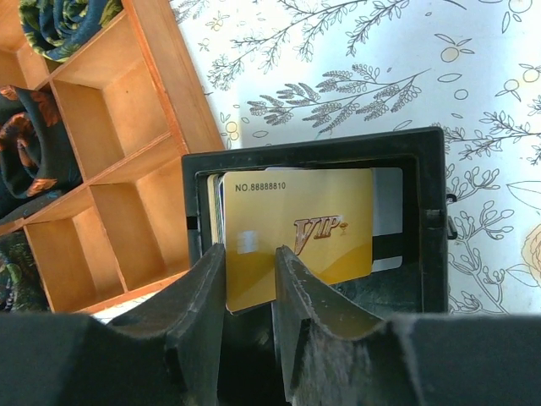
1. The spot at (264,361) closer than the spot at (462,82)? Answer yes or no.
No
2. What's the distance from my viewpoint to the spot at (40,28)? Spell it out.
Twenty-five centimetres
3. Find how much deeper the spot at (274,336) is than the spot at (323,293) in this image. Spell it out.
Fifteen centimetres
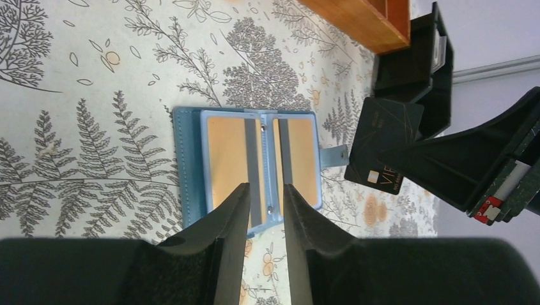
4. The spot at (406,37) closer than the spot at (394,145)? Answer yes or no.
No
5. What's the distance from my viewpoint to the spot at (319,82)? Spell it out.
Thirty-one centimetres
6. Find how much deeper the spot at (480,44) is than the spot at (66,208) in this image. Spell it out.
Fifty-two centimetres
